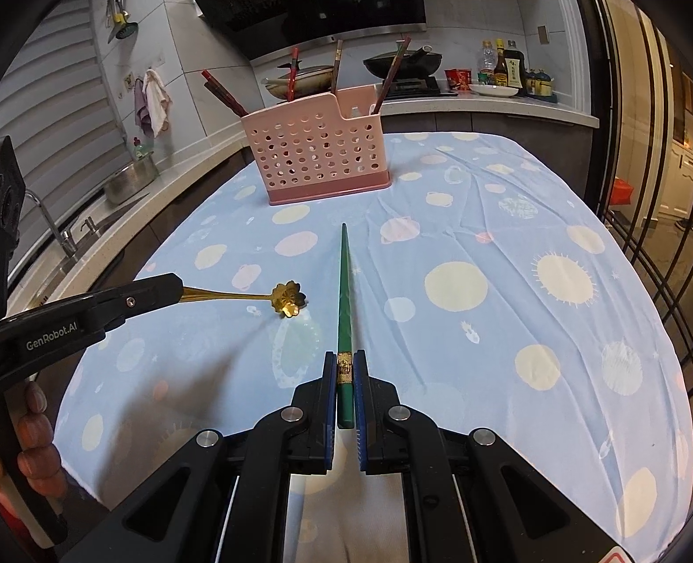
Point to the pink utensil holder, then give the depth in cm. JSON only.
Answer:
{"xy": [321, 144], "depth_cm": 32.8}

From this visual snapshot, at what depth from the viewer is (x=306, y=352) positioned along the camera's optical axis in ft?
0.62

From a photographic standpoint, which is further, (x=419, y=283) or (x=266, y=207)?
(x=266, y=207)

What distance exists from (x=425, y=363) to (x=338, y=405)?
0.261 feet

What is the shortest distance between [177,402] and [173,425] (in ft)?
0.07

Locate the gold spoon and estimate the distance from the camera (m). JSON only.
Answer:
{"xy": [287, 298], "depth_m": 0.216}

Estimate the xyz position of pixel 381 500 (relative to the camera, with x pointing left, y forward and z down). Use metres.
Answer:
(-0.018, 0.106, 0.112)

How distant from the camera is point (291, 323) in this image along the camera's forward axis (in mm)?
212

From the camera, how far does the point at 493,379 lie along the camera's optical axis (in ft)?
0.47

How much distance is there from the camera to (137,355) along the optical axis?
22.0 centimetres

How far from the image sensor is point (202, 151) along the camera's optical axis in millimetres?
891

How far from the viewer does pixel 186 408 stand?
0.17 metres

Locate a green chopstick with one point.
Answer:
(343, 278)

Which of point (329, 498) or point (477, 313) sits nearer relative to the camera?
point (329, 498)

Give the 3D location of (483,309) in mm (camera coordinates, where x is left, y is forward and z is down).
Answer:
(-101, 184, 20)

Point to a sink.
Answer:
[101,236]

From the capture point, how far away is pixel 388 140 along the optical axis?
0.53 meters

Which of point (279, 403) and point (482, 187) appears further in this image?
point (482, 187)

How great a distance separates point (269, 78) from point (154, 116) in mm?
697

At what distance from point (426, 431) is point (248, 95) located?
1.53 meters

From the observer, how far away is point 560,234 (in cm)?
22.5
